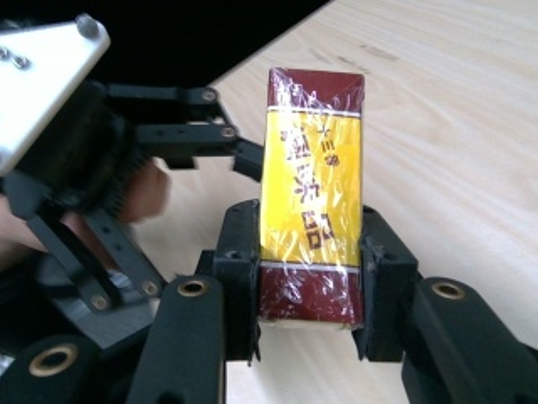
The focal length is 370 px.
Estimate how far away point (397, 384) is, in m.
0.181
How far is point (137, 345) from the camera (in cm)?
6.4
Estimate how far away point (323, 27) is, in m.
0.420
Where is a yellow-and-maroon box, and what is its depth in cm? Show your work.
Location: (310, 201)
Edge pixels: (310, 325), (312, 71)
Span in pixels = √((312 - 310)² + (325 - 71)²) = 254 px
Actual span ≈ 6.2 cm
Depth = focal length × actual span / span in pixels = 370 × 6.2 / 254 = 9.0 cm
